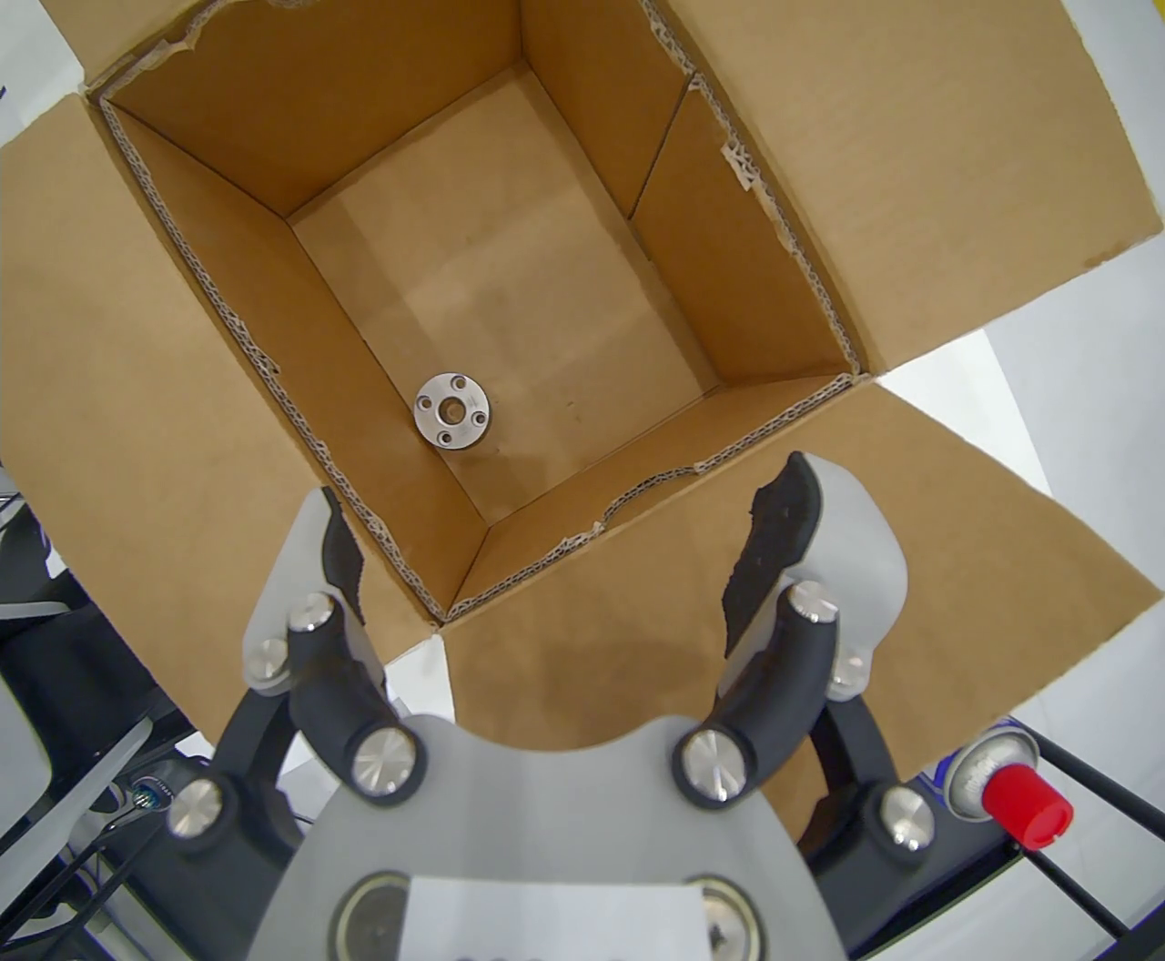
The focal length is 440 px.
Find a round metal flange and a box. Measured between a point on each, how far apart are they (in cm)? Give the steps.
Round metal flange: pixel (450, 409), depth ~ 32.8 cm
Box: pixel (673, 228), depth ~ 26.8 cm
Offset in the image plane ~ 18.8 cm
Depth offset = 32.8 - 26.8 = 6.0 cm
Distance = sqrt(offset in the image plane**2 + depth offset**2) = sqrt(18.8**2 + 6.0**2) = 19.7 cm
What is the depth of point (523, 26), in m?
0.275
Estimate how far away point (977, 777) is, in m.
0.213
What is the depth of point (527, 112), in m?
0.313
